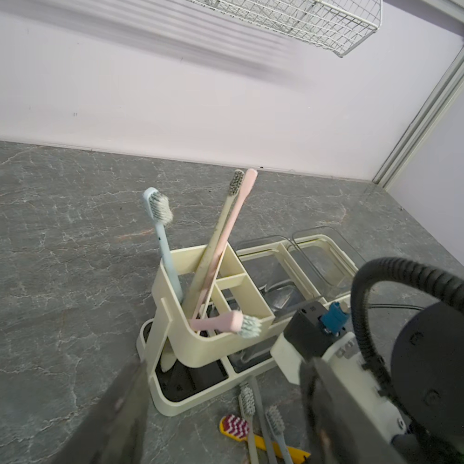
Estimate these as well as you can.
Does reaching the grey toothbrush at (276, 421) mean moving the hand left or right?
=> Right.
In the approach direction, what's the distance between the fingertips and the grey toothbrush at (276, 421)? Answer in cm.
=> 11.6 cm.
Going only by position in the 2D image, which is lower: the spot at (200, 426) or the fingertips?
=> The spot at (200, 426).
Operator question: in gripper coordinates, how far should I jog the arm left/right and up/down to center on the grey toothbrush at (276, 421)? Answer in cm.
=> Right 5.4 cm, down 22.2 cm.
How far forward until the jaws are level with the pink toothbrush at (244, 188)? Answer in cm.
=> 18.2 cm.
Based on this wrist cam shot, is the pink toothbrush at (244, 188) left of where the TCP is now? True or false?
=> False.
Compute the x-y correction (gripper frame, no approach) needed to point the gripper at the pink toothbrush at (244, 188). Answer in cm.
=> Right 2.2 cm, down 2.4 cm.
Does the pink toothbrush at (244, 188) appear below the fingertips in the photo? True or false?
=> False.
